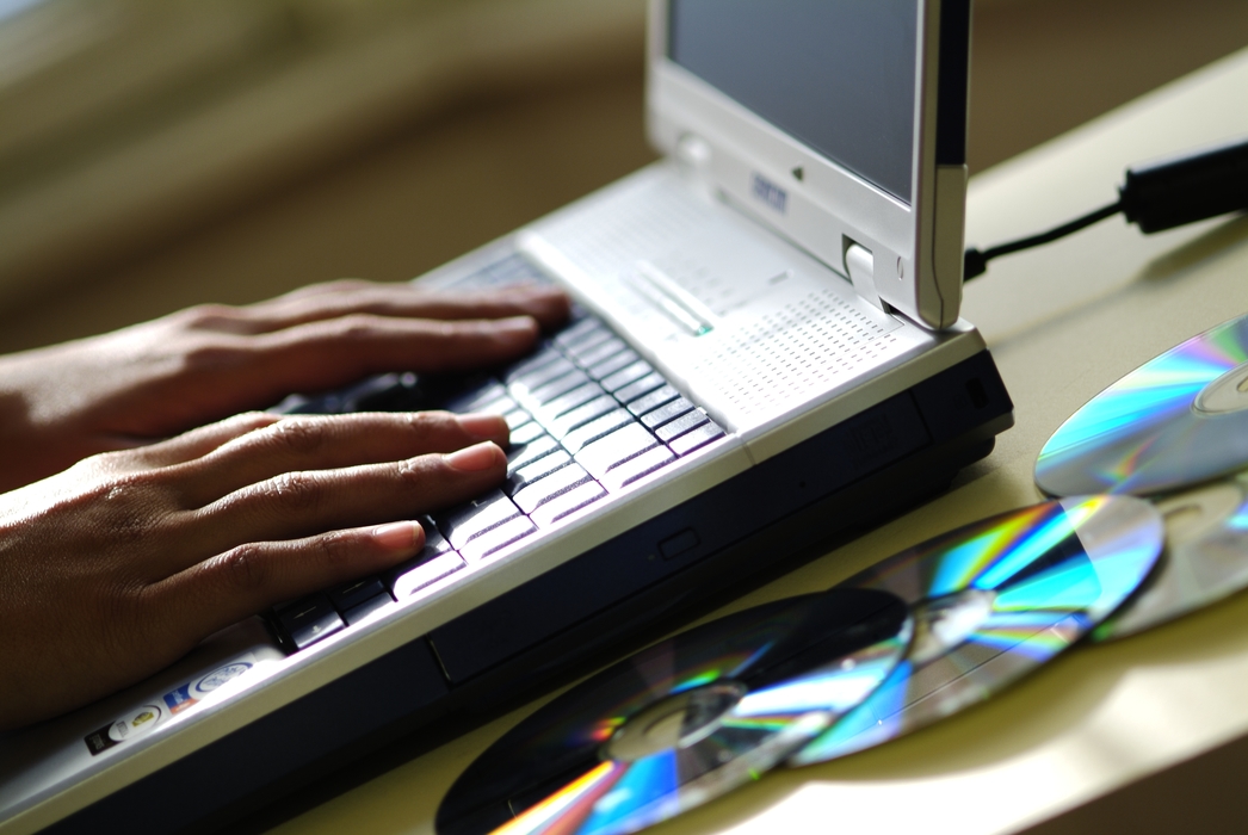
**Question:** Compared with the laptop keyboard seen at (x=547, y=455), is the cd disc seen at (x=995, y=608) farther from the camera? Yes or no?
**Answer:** No

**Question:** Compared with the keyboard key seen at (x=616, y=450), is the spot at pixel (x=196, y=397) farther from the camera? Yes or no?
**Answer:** Yes

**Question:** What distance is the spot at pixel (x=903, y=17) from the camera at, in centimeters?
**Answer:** 46.9cm

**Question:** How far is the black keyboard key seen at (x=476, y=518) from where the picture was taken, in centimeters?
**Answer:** 48.2cm

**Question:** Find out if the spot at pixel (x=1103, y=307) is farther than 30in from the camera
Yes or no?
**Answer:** No

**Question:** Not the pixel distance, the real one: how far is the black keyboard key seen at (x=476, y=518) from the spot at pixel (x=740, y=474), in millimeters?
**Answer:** 73mm

